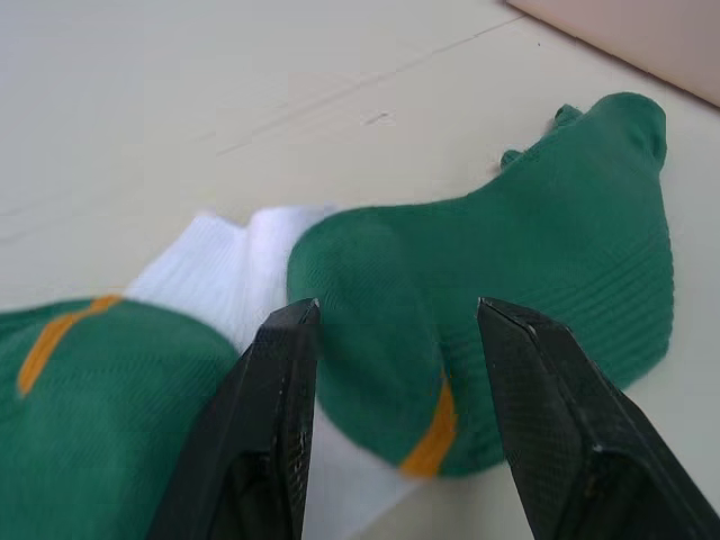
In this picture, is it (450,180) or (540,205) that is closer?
(540,205)

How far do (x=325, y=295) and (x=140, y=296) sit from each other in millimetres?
57

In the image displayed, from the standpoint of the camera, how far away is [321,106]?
7.60 inches

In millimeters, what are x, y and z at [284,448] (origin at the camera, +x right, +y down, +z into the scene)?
(-10, 25, 61)

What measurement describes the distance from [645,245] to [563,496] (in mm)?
103

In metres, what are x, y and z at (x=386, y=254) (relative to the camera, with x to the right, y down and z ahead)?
(0.006, -0.003, 0.106)

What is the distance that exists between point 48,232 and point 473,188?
144 mm

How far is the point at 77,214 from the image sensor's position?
140 millimetres

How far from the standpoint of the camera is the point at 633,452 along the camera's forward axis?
56mm

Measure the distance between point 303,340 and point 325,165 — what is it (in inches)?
4.13

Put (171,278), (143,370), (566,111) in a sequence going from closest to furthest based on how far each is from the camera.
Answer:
(143,370) → (171,278) → (566,111)

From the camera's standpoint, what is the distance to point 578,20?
0.247 meters

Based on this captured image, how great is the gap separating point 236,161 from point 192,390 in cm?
9.7

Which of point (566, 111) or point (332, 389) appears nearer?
point (332, 389)

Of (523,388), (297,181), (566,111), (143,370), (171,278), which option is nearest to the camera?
(523,388)

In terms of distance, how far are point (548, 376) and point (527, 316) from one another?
1.8 centimetres

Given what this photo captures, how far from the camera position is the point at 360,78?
0.211 meters

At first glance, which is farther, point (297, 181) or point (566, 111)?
point (566, 111)

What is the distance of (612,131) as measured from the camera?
0.546 ft

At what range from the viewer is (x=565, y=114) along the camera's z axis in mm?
191

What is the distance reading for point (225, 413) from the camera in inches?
2.44

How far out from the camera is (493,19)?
0.900 feet

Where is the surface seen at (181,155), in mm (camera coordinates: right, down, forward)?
(-65, -42, 163)
